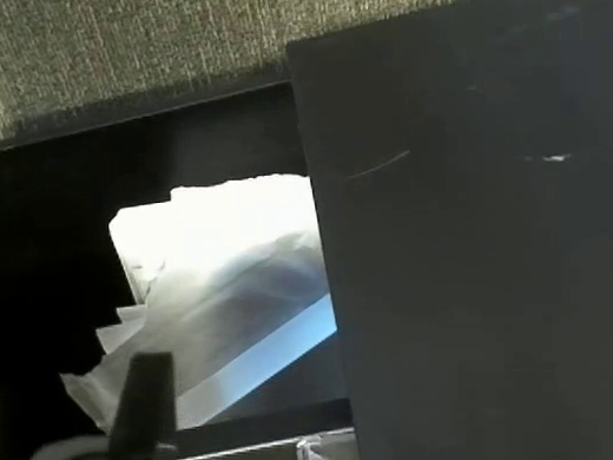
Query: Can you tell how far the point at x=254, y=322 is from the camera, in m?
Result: 0.679
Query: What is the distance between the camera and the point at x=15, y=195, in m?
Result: 0.645
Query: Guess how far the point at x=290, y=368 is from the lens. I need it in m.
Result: 0.657
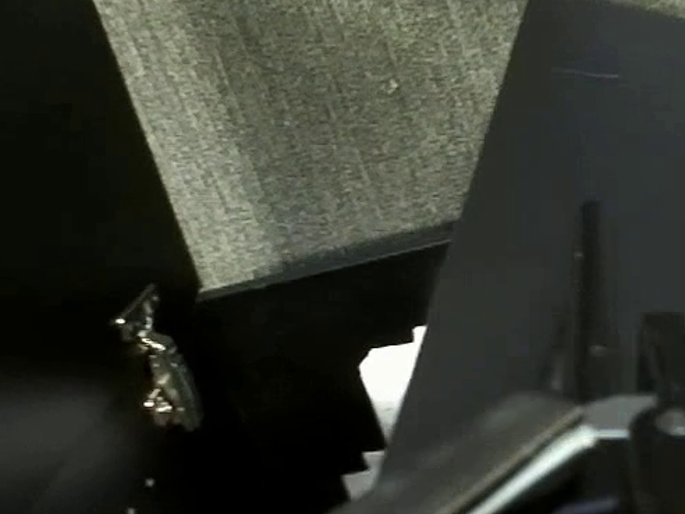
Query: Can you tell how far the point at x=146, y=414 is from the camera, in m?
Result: 0.735
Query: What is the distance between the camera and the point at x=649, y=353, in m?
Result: 0.155
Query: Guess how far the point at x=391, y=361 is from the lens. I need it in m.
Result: 0.780
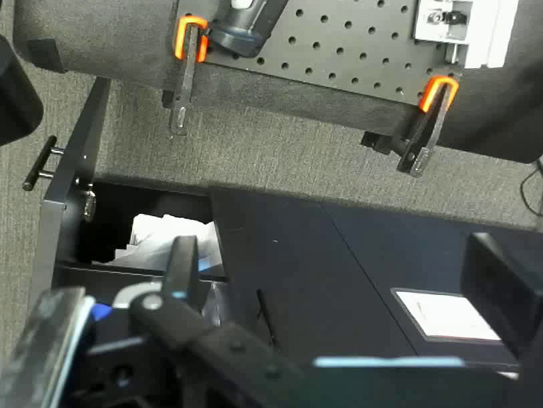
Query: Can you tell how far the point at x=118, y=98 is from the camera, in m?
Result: 1.256
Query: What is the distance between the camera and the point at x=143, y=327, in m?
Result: 0.106
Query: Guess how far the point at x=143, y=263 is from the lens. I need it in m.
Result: 1.292
